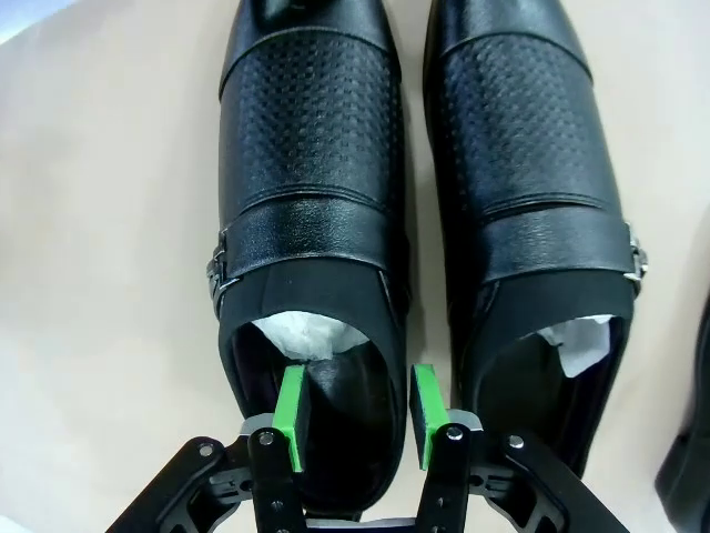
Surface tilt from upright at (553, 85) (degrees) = 65
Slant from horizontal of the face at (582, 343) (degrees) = 53
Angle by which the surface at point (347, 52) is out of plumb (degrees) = 67
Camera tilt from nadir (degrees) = 17
